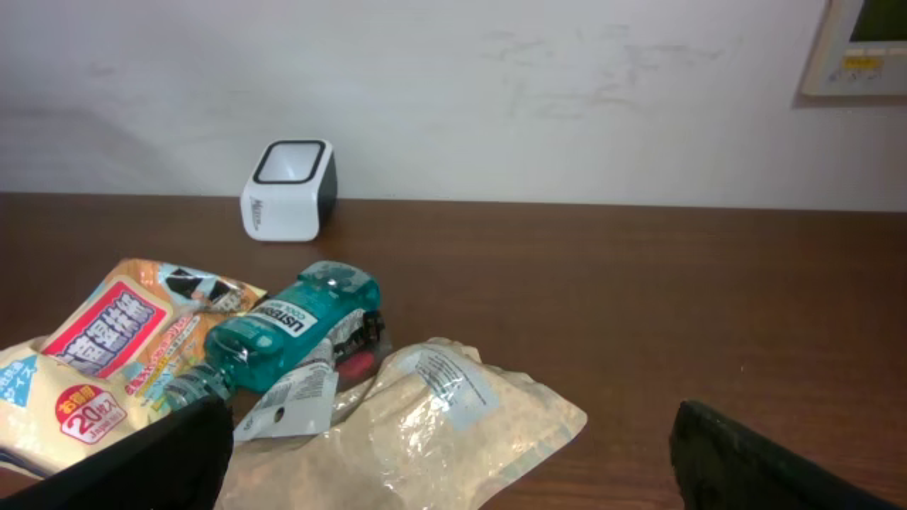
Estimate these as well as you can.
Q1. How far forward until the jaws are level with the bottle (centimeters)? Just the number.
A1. 19.6

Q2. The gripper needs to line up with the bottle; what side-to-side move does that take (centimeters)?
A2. 13.5 left

